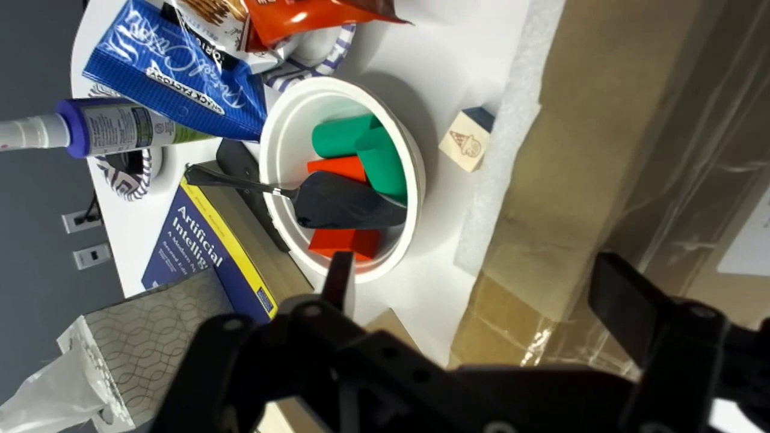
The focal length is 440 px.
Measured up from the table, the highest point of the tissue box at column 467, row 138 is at 3 cm.
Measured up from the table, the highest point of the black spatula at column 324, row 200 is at 8 cm.
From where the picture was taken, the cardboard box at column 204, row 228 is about 48 cm away.
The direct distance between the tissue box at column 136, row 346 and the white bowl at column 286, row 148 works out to 23 cm.
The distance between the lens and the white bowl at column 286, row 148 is 37 cm.
